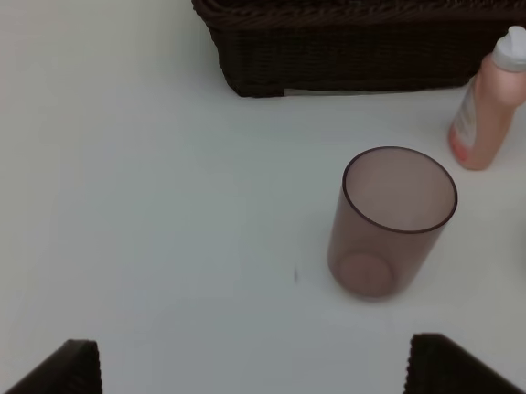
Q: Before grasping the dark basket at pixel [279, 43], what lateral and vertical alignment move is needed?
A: In the wrist camera view, aligning the jaws with the dark basket at pixel [279, 43] takes a move of 0.033 m right and 0.030 m up.
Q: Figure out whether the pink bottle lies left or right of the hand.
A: The lateral correction needed for the pink bottle is to the right.
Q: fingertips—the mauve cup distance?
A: The separation between the fingertips and the mauve cup measures 0.276 m.
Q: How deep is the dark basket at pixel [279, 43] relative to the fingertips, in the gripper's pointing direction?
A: The along-axis distance from the fingertips to the dark basket at pixel [279, 43] works out to 0.385 m.
